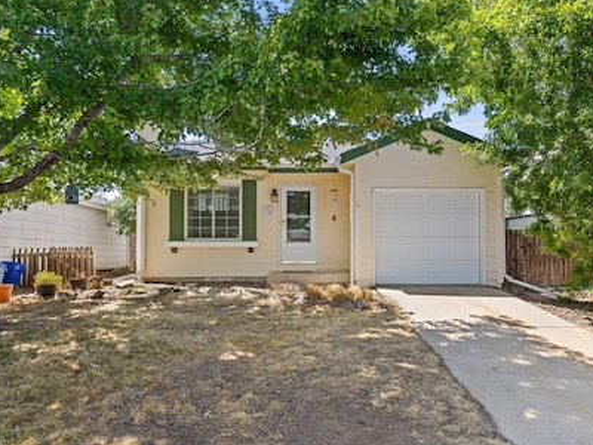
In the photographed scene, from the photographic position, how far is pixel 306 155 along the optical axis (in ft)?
30.5

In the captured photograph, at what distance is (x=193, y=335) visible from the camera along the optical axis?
6.13 m

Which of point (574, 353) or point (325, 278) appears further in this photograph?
point (325, 278)

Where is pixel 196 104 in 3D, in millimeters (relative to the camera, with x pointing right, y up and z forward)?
(-1043, 1233, 4892)

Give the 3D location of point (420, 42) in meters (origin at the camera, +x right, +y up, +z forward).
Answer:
(1.52, 2.21, 5.70)

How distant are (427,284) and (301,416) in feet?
23.4

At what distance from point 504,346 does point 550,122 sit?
3.67 meters

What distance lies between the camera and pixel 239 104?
16.7 feet

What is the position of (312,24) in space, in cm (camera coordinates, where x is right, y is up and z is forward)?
(16, 205, 482)

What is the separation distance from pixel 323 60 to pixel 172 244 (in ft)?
24.1

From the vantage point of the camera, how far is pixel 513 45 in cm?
751

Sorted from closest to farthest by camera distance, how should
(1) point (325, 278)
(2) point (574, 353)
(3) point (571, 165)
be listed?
(2) point (574, 353), (3) point (571, 165), (1) point (325, 278)

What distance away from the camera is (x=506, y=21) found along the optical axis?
726 cm

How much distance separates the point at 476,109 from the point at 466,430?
21.9 feet

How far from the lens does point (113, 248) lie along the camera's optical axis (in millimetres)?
20409

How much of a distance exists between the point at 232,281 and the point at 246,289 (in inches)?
53.5

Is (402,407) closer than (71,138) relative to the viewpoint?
Yes

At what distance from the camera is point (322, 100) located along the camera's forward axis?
5.70m

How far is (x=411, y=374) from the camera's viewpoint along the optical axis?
4.59 meters

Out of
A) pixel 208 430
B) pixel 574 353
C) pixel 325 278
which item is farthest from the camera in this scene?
pixel 325 278

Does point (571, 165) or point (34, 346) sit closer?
point (34, 346)

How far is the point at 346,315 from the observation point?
739 centimetres

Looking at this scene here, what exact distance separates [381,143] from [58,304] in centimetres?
694
